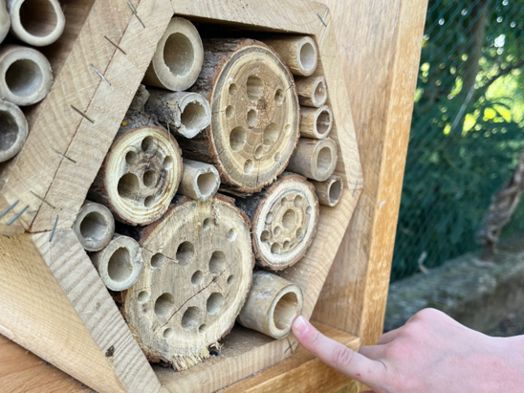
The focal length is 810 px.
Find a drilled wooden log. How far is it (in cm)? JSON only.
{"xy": [190, 281], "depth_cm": 39.6}
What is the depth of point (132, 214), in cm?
35.7
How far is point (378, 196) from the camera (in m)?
0.479
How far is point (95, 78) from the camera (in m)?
0.324
